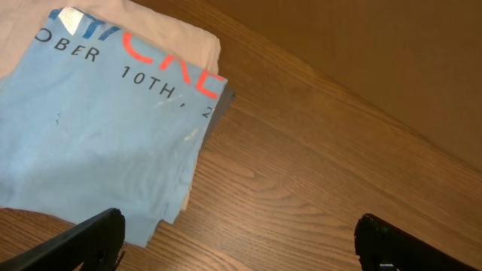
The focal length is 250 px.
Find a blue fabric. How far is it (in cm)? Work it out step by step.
Pixel: (101, 138)
Endpoints: (67, 220), (123, 46)
Apparent span = √((123 − 67)² + (220 − 46)²) = 183 px
Actual span ≈ 19.9 cm
Depth = focal length × actual span / apparent span = 250 × 19.9 / 183 = 27.2 cm
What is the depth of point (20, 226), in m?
0.277
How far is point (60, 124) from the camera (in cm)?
25.4
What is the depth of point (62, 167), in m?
0.252
